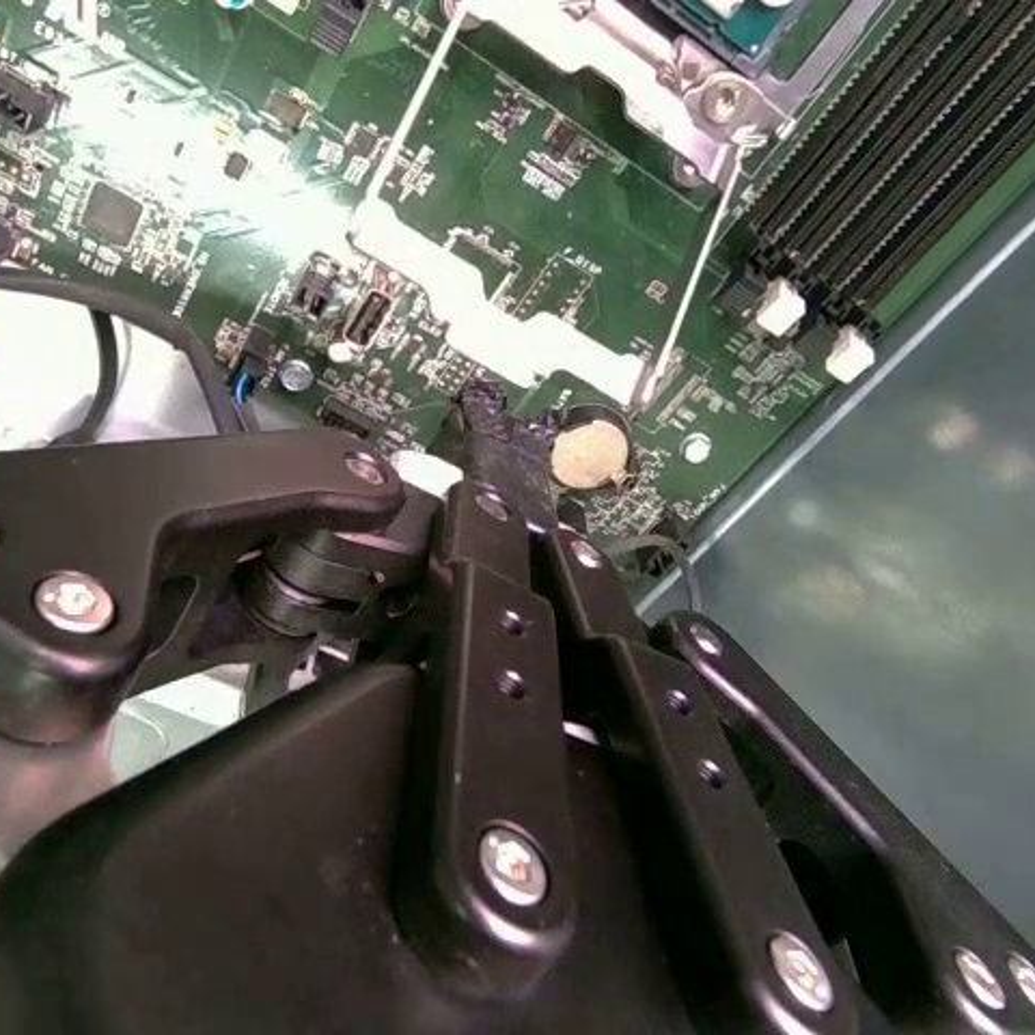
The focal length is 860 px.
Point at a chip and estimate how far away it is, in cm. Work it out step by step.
Location: (111, 216)
Edge pixels: (86, 203), (136, 228)
Apparent span = √((136 − 86)² + (228 − 203)²) = 56 px
Physical span ≈ 1.2 cm
Distance from the camera = focal length × physical span / apparent span = 860 × 1.2 / 56 = 18.4 cm
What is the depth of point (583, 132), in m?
0.173
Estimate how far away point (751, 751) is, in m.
0.107
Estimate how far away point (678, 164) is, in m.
0.176
